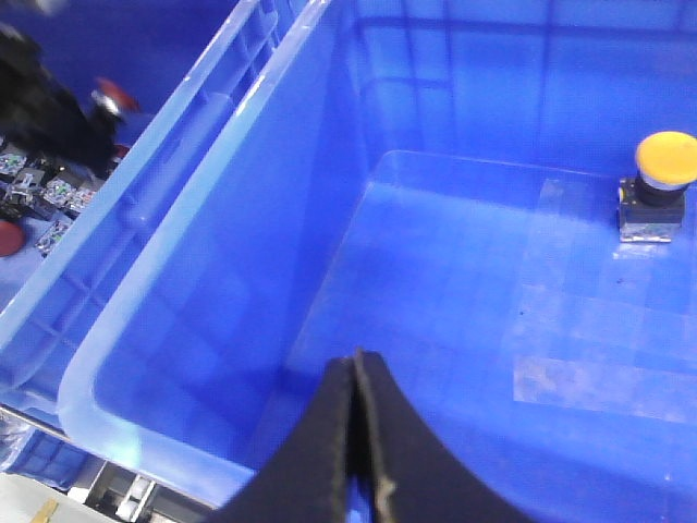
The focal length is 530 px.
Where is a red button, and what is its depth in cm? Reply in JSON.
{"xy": [11, 233], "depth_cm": 47.3}
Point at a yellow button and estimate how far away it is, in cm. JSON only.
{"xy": [667, 155], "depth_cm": 30.2}
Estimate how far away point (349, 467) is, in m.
0.081
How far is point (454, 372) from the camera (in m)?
0.338
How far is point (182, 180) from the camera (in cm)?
29.6
